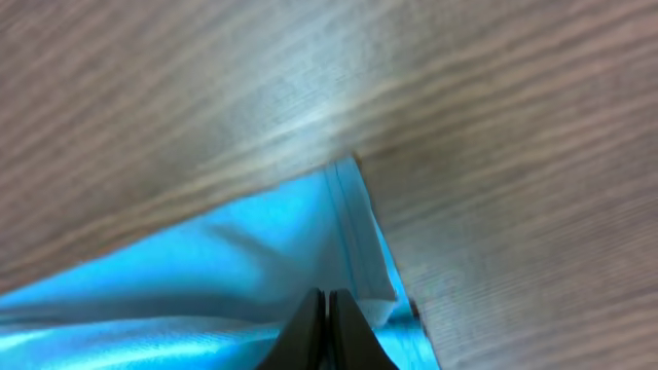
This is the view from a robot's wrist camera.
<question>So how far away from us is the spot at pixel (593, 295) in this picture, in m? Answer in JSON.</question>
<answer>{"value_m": 0.182}</answer>
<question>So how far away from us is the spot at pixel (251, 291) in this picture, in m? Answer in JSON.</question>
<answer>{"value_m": 0.194}</answer>
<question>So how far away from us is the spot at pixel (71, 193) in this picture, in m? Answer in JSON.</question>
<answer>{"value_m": 0.196}</answer>
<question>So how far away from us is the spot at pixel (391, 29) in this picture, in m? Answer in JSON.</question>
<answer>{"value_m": 0.162}</answer>
